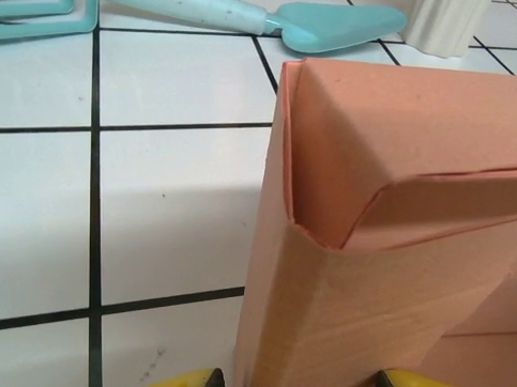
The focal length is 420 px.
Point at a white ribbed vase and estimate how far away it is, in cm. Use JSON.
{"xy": [446, 8], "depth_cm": 29.5}
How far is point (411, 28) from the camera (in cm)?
31.8
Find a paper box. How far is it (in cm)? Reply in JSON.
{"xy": [439, 203], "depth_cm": 5.7}
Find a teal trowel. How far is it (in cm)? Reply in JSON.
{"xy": [310, 27], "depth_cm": 29.8}
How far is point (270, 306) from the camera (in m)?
0.070
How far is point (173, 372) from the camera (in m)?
0.136
